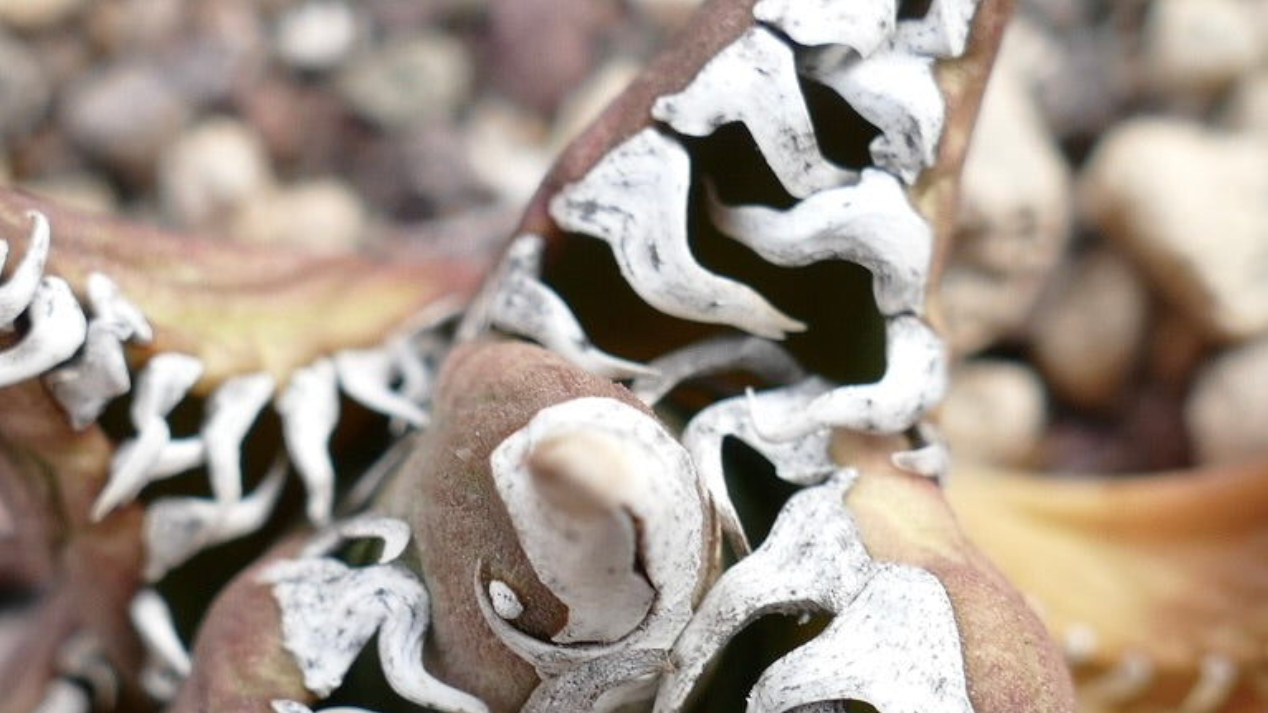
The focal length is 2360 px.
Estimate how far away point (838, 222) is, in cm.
9.4
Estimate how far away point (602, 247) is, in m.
0.10
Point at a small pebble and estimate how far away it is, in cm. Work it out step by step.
Position in the image: (1005, 212)
Edges: (986, 344), (1025, 40)
Size in the image = √((1025 − 986)² + (344 − 40)²) = 306 px
Physical size ≈ 1.9 cm
Depth = focal length × physical size / size in the image = 2360 × 1.9 / 306 = 14.7 cm
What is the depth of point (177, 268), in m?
0.10
